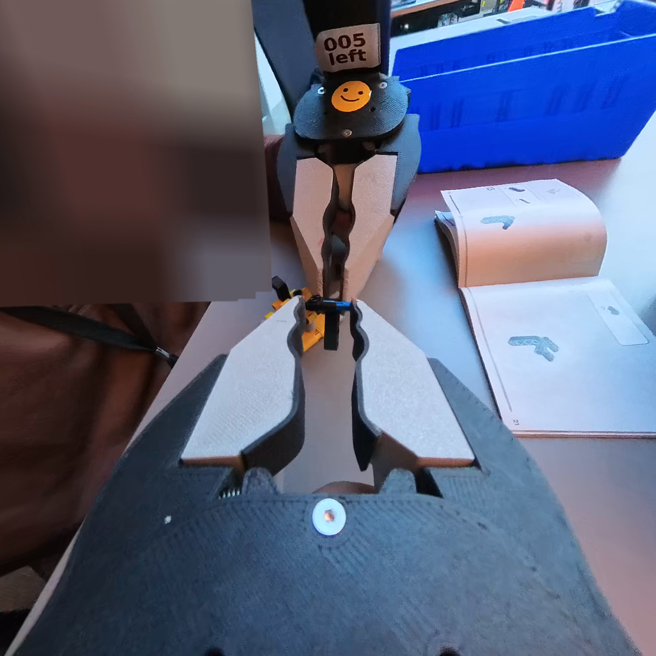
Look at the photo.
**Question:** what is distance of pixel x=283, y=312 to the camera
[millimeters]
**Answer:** Close to 121 mm.

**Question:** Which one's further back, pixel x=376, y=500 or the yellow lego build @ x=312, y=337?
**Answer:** The yellow lego build @ x=312, y=337 is more distant.

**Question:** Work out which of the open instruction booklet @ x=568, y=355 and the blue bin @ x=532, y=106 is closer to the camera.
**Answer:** The nearer one is the open instruction booklet.

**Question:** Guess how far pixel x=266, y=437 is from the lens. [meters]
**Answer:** Roughly 0.067 m.

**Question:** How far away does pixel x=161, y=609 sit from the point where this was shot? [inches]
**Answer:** 1.6 in or so.

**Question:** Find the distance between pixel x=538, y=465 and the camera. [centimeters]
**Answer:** About 14.5 cm from the camera.

